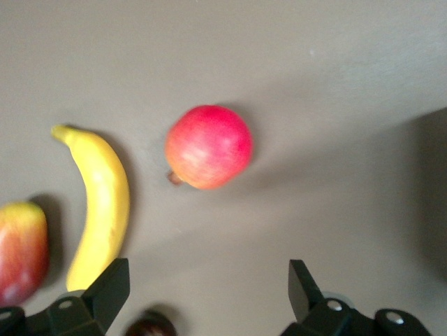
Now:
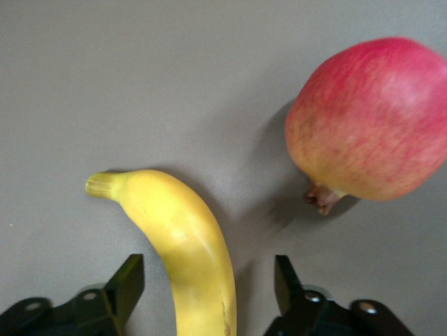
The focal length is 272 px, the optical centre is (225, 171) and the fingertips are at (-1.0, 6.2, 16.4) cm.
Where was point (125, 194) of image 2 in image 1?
[73, 144]
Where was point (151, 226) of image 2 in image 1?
[84, 168]
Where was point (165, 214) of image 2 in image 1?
[93, 164]
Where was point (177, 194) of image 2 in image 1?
[103, 155]
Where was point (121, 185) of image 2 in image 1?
[73, 138]
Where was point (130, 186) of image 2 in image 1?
[77, 140]
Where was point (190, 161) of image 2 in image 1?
[120, 133]
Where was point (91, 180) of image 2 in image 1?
[55, 128]
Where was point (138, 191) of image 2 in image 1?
[81, 145]
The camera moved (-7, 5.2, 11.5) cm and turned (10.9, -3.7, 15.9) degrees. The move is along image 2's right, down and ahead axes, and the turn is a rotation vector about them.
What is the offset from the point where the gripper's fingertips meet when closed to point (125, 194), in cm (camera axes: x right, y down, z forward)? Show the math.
Match in image 1: (73, 144)
Lens distortion: small
Corrected for the turn = (73, 144) rotated by (-10.9, 3.7, -15.9) degrees = (99, 235)
Shift in y = 235 - 194 = 41 px
Pixels from centre = 235 - 171 = 64 px
Depth = (focal length × move down - pixels from centre × move ahead) / shift = (272 × 5.2 - 64 × 11.5) / 41 = (1414.4 - 736) / 41 = 678.4 / 41 = 16.5 cm
Right of the camera = (x - centre x) × depth / focal length = (125 - 225) × 16.5 / 272 = -6.1 cm
Down from the camera = (y - centre y) × depth / focal length = (194 - 171) × 16.5 / 272 = 1.4 cm
Offset = (right, down, depth) - fingertips = (-6.1, 1.4, 16.5) - (-1.0, 6.2, 16.4) = (-5.1, -4.8, 0.1) cm
Between the fingers? no
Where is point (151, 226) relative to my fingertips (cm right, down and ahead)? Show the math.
Match in image 1: (84, 168)
Lens distortion: small
Corrected for the turn = (84, 168) rotated by (-10.9, 3.7, -15.9) degrees = (113, 256)
Shift in x = 113 - 151 = -38 px
Pixels from centre = 113 - 225 = -112 px
Depth = (focal length × move right - pixels from centre × move ahead) / shift = (272 × (-7) - (-112) × 11.5) / (-38) = (-1904 - (-1288)) / (-38) = -616 / (-38) = 16.2 cm
Right of the camera = (x - centre x) × depth / focal length = (151 - 225) × 16.2 / 272 = -4.4 cm
Down from the camera = (y - centre y) × depth / focal length = (226 - 171) × 16.2 / 272 = 3.3 cm
Offset = (right, down, depth) - fingertips = (-4.4, 3.3, 16.2) - (-1.0, 6.2, 16.4) = (-3.4, -2.9, -0.2) cm
Between the fingers? no
